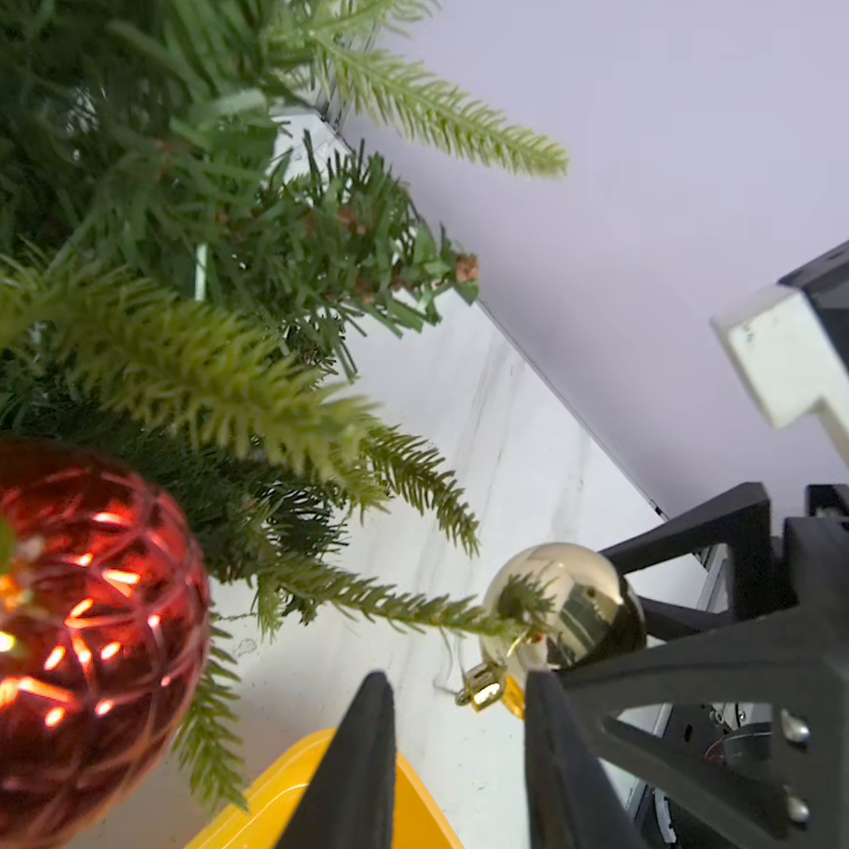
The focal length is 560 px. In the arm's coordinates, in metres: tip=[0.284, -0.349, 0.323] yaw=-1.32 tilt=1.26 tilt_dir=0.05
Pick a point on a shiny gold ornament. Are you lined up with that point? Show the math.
Shiny gold ornament: at (561, 588)
Where the gripper would land, going straight down: (202, 840)
Gap right in the image ≈ 0.057 m
Gap up in the image ≈ 0.046 m
Image right, in the arm's axes = (cos(yaw), sin(yaw)) = (cos(-1.32), sin(-1.32)) = (0.248, -0.969)
Image up, in the arm's axes = (-sin(yaw), cos(yaw)) = (0.969, 0.248)
Move = gap right × image right + gap up × image up = 0.057 × (0.248, -0.969) + 0.046 × (0.969, 0.248) = (0.059, -0.044) m
Target = tip + move = (0.284, -0.349) + (0.059, -0.044) = (0.343, -0.393) m
Length of the move = √(0.059² + (-0.044)²) = 0.074 m
Lined up (within 0.02 m)? 0.074 ≥ 0.02, so no
